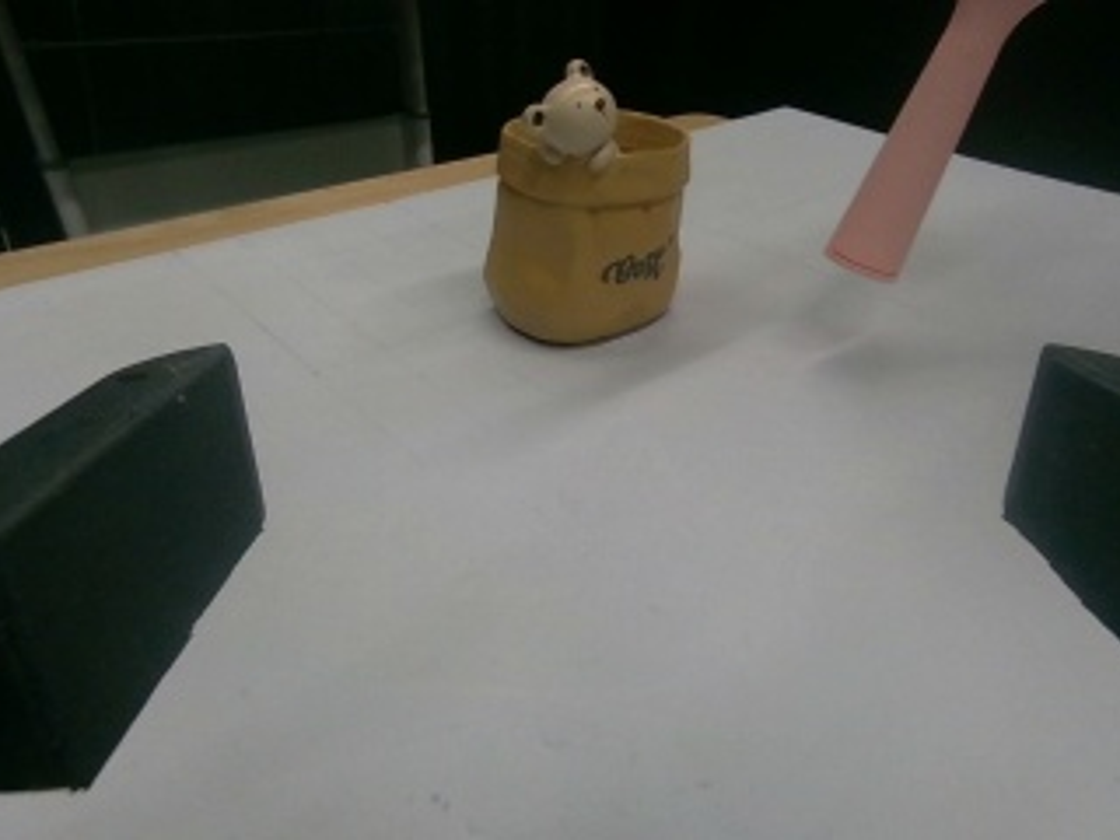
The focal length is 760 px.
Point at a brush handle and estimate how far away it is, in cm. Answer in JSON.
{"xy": [876, 232], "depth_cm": 28.7}
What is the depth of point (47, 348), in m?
0.30
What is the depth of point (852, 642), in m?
0.20
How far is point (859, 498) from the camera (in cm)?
24.6
